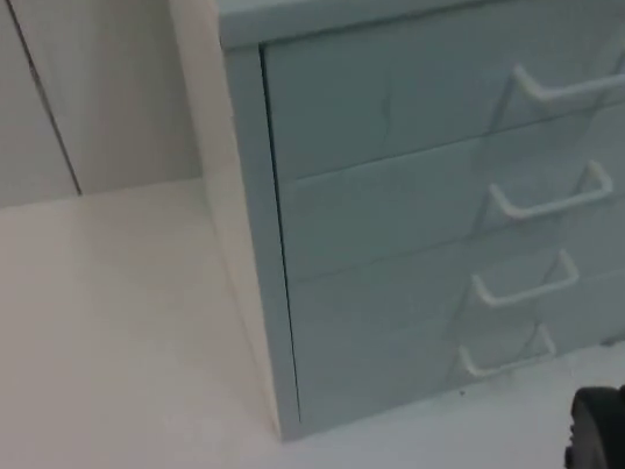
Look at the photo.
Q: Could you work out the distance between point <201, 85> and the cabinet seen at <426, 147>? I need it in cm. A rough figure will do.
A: About 15 centimetres.
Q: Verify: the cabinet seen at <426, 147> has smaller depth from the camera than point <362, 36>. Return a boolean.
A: False
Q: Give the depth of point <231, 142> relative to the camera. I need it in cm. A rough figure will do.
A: About 36 centimetres.
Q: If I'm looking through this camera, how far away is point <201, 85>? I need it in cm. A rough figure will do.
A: About 44 centimetres.
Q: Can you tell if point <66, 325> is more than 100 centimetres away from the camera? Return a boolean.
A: False
